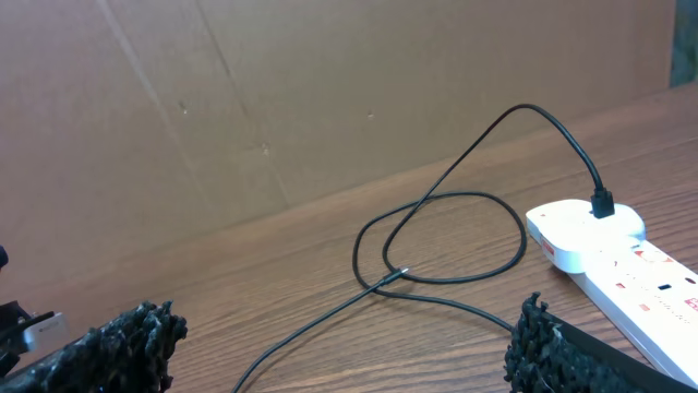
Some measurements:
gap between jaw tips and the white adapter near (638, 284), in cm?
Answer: 26.1
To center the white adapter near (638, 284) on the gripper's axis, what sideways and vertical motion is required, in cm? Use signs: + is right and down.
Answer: (20.8, 9.0)
